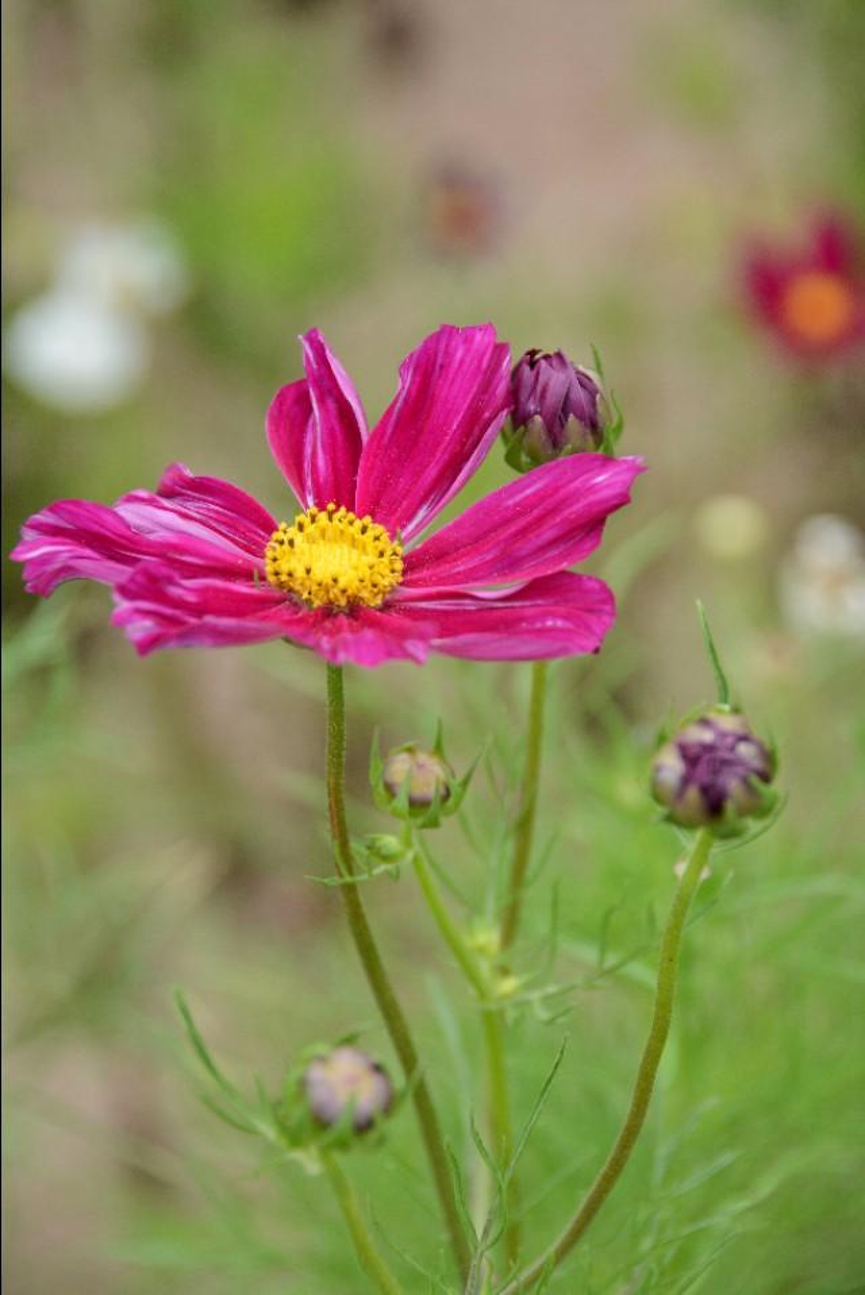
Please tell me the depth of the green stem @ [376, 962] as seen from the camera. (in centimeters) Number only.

27.4

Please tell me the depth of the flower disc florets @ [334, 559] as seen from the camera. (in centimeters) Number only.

29.5

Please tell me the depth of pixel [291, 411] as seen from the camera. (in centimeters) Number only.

31.2

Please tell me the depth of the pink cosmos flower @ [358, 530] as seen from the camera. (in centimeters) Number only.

30.1

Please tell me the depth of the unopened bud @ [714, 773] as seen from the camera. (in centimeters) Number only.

25.8

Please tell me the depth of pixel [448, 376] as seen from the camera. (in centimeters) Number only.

29.4

